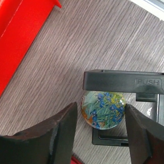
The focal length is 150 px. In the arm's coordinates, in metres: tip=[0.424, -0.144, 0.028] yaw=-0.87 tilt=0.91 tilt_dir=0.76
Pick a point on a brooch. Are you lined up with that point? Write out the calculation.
Brooch: pixel (103, 109)
Where the gripper would land if lowered vertically: (100, 108)
Gap right in the picture ≈ 0.004 m
Gap up in the picture ≈ 0.000 m
Picture right, in the arm's axes = (cos(yaw), sin(yaw)) = (cos(-0.87), sin(-0.87)) = (0.645, -0.764)
Picture up, in the arm's axes = (-sin(yaw), cos(yaw)) = (0.764, 0.645)
Move = gap right × picture right + gap up × picture up = 0.004 × (0.645, -0.764) + 0.000 × (0.764, 0.645) = (0.003, -0.003) m
Target = tip + move = (0.424, -0.144) + (0.003, -0.003) = (0.427, -0.147) m
Distance to move = √(0.003² + (-0.003)²) = 0.004 m
Lined up (within 0.02 m)? 0.004 < 0.02, so yes
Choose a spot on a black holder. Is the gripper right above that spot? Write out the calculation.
Black holder: pixel (150, 83)
Where the gripper would land if lowered vertically: (100, 108)
Gap right in the picture ≈ 0.033 m
Gap up in the picture ≈ 0.018 m
Picture right, in the arm's axes = (cos(yaw), sin(yaw)) = (cos(-0.87), sin(-0.87)) = (0.645, -0.764)
Picture up, in the arm's axes = (-sin(yaw), cos(yaw)) = (0.764, 0.645)
Move = gap right × picture right + gap up × picture up = 0.033 × (0.645, -0.764) + 0.018 × (0.764, 0.645) = (0.035, -0.014) m
Target = tip + move = (0.424, -0.144) + (0.035, -0.014) = (0.459, -0.158) m
Distance to move = √(0.035² + (-0.014)²) = 0.038 m
Lined up (within 0.02 m)? 0.038 ≥ 0.02, so no
